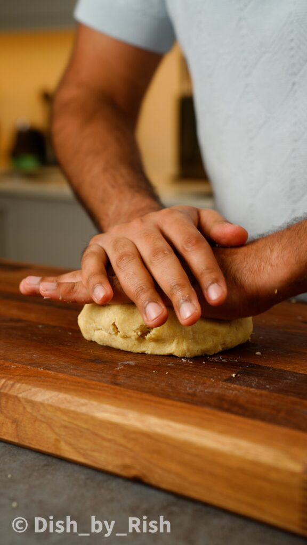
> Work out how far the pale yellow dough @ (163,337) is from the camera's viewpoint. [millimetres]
718 mm
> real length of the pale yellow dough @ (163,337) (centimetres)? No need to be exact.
14 cm
